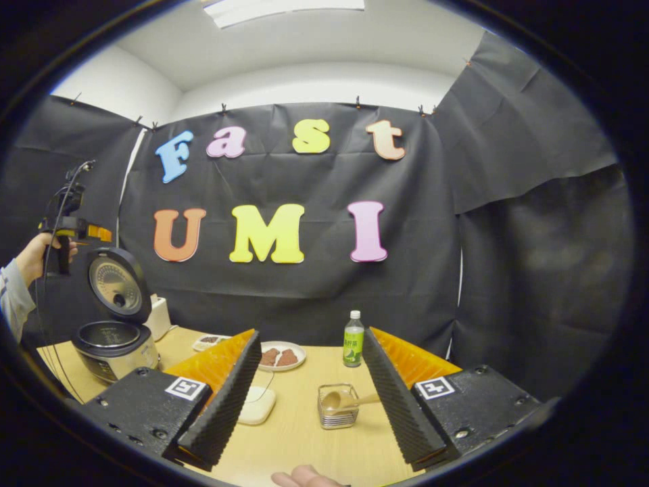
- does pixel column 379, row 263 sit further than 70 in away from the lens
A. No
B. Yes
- A. No
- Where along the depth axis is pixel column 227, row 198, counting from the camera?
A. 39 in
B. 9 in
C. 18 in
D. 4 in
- A. 39 in
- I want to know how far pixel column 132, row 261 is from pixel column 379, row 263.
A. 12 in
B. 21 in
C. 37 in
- C. 37 in
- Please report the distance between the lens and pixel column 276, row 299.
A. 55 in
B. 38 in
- B. 38 in
